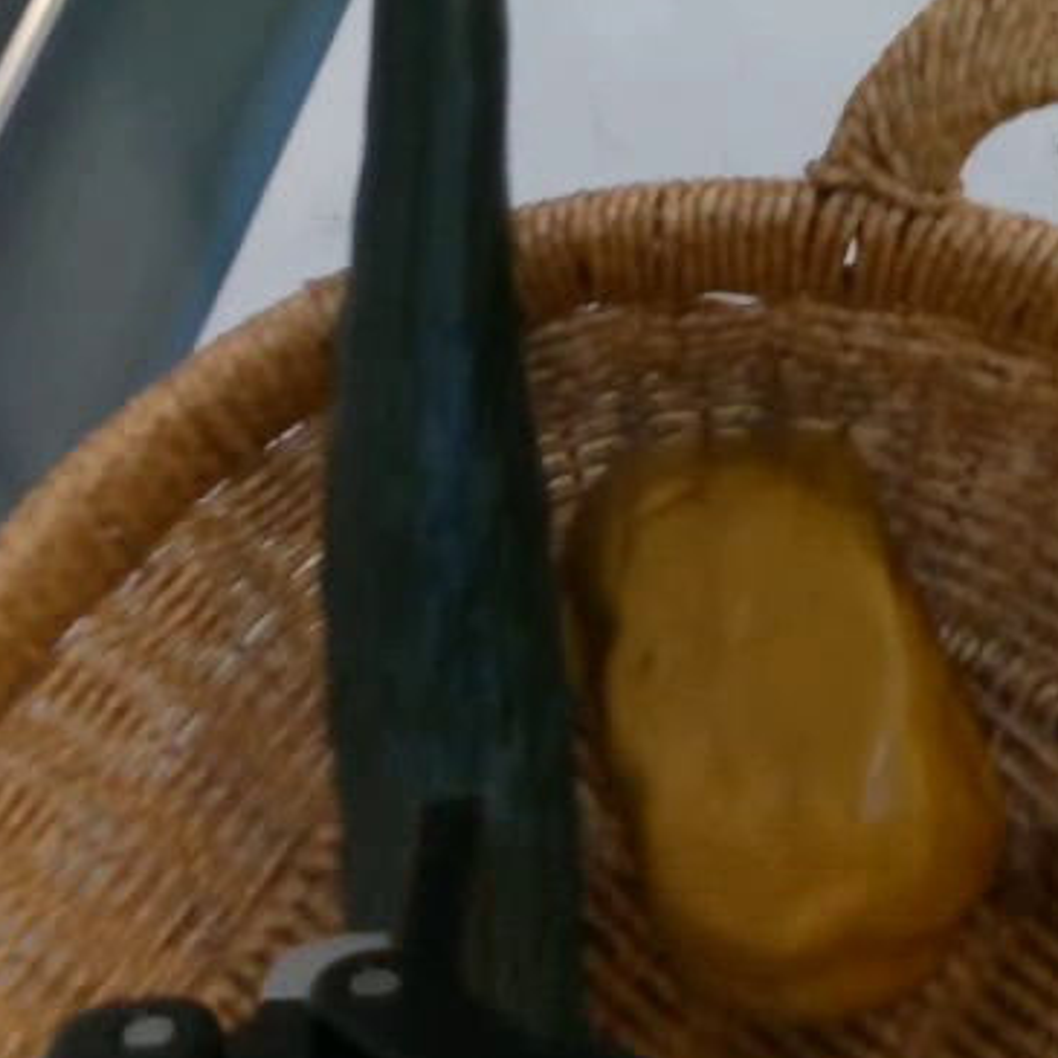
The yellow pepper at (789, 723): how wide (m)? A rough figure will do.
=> Looks like 0.05 metres.
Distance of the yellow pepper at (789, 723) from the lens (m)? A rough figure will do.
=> Close to 0.25 metres.
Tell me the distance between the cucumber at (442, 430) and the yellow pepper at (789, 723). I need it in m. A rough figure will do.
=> My estimate is 0.07 metres.
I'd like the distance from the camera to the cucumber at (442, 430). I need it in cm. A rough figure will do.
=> Around 24 centimetres.
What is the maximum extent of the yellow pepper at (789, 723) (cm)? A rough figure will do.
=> About 9 centimetres, I think.
